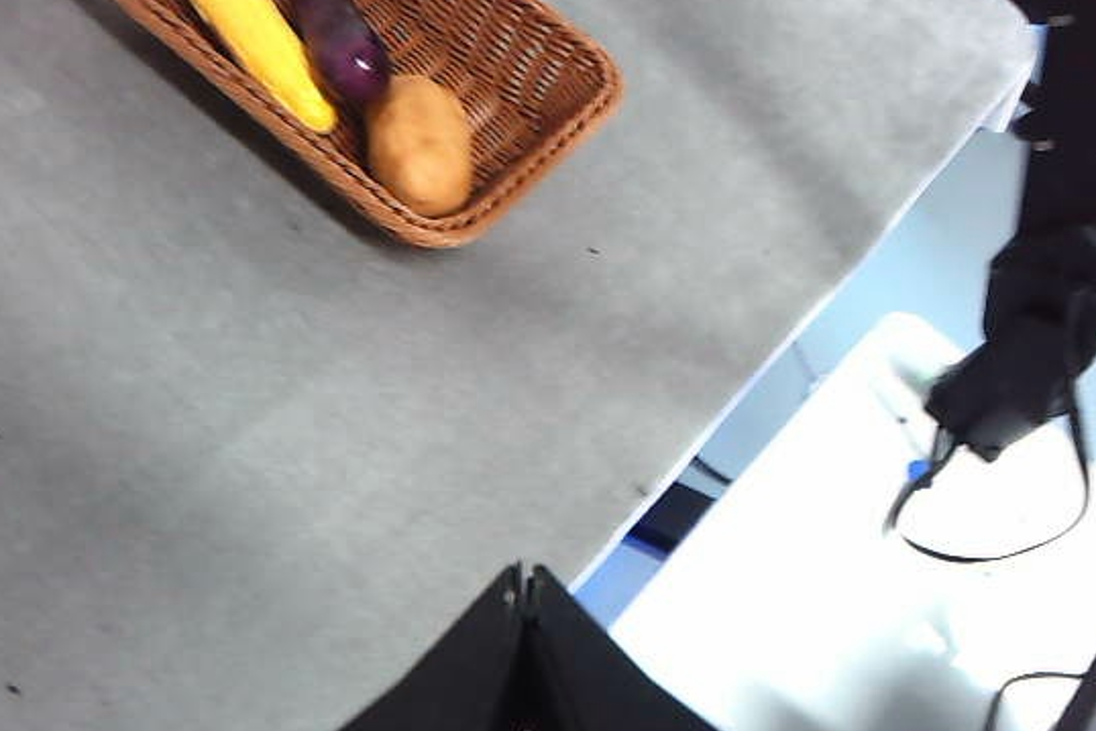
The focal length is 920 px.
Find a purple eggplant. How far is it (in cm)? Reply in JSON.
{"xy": [341, 35], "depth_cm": 51.7}
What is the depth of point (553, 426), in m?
0.524
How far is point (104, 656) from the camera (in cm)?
41.7
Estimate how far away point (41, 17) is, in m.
0.558
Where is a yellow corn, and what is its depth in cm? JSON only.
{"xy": [259, 31], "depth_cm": 52.2}
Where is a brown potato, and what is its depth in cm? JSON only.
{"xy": [420, 145], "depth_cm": 51.3}
